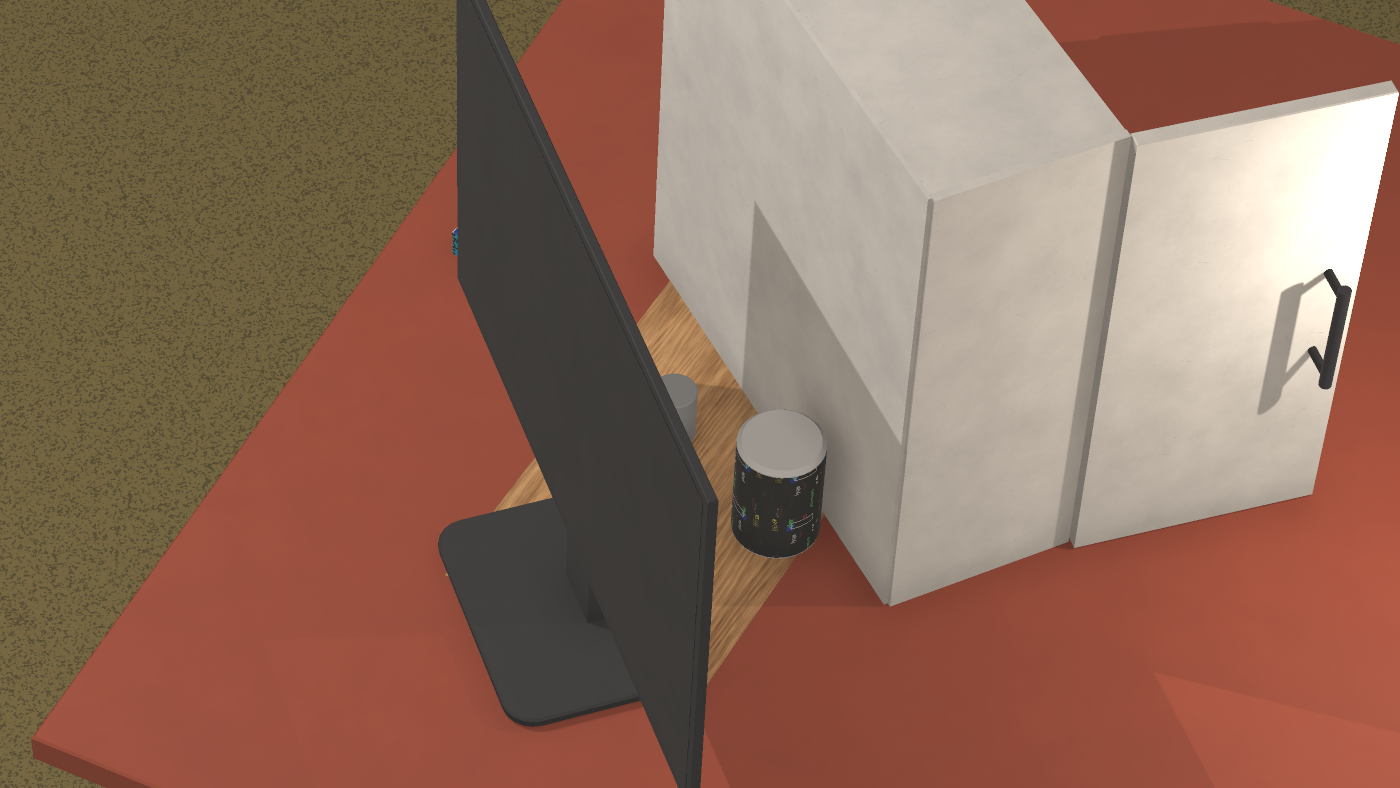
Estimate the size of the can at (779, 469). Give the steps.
Real size ≈ 12.5 cm
Edge pixels: (774, 557), (783, 409)
Size in pixels = √((783 − 774)² + (557 − 409)²) = 148 px
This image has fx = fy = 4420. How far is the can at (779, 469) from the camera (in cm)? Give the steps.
Depth = focal length × real size ÷ size in pixels = 4420 × 12.5 ÷ 148 = 373.3 cm
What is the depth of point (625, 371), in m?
3.220
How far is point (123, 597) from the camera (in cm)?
464.9
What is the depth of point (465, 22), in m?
3.460
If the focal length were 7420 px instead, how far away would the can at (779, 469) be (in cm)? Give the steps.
Depth = focal length × real size ÷ size in pixels = 7420 × 12.5 ÷ 148 = 626.7 cm
